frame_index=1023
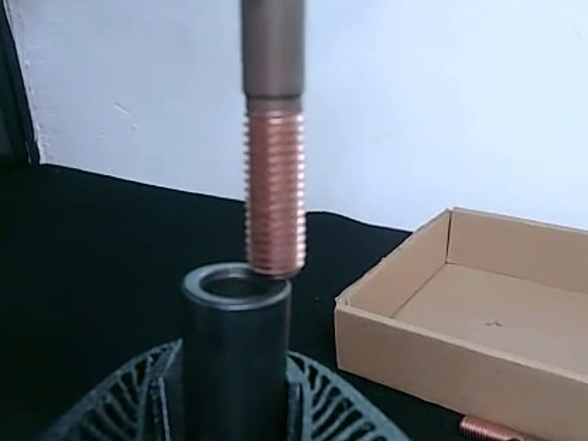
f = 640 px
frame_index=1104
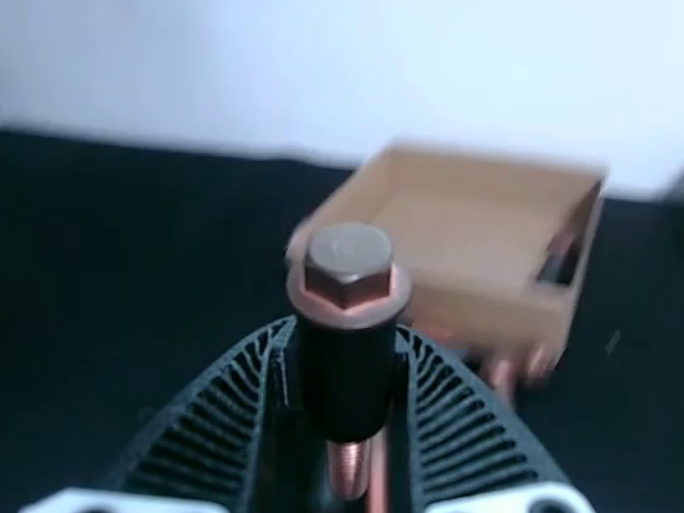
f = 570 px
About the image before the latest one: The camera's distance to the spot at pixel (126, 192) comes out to 63 cm.
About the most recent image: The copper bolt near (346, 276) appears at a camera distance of 9 cm.
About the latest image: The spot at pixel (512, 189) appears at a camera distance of 40 cm.
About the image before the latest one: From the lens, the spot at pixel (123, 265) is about 48 cm away.
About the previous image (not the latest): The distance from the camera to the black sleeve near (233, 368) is 10 cm.
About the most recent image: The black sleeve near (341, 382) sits 10 cm from the camera.
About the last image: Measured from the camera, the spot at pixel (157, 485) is 8 cm away.
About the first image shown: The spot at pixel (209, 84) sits 58 cm from the camera.
